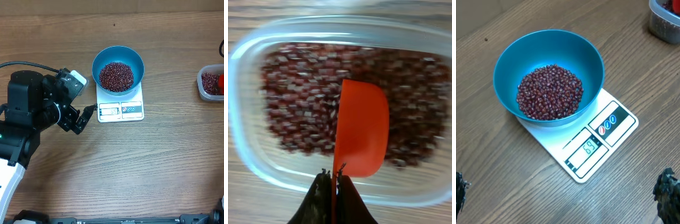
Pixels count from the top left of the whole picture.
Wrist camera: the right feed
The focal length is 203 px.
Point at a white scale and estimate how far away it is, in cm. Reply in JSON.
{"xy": [624, 121], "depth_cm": 35.0}
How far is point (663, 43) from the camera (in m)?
0.441
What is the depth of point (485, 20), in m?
0.503
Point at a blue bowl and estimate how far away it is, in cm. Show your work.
Pixel: (506, 68)
Edges: (524, 119), (573, 33)
Size in the image = √((573 - 524)² + (119 - 33)²) = 99 px
Physical size ≈ 16.2 cm
Depth = focal length × physical size / size in the image = 203 × 16.2 / 99 = 33.2 cm
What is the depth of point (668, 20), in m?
0.380
